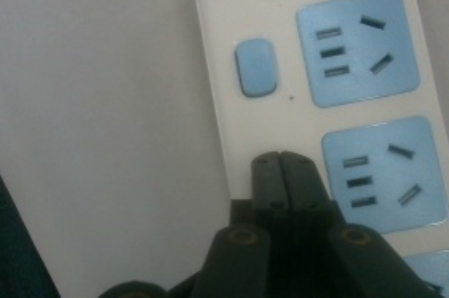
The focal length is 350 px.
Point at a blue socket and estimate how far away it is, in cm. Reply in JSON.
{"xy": [379, 171], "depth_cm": 10.7}
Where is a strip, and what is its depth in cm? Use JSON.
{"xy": [230, 125], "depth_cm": 11.2}
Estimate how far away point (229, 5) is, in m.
0.112
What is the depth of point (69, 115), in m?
0.145
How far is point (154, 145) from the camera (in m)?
0.142
